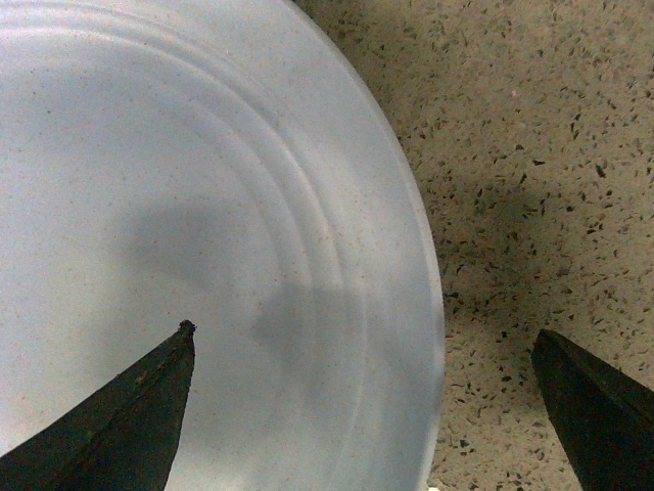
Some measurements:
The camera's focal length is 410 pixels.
Estimate, in the real 3D scene, the distance from the light blue plate at (184, 224) to the spot at (245, 385). Report lengths in centimetres.
Answer: 5.0 cm
Estimate, in the real 3D scene, the distance from the spot at (289, 153) to the spot at (310, 159). Report lengths in centimetres.
Answer: 0.7 cm
Estimate, in the real 3D scene, the distance from the spot at (77, 237) to the spot at (484, 399). Report lengths in centimetres.
Answer: 12.9 cm
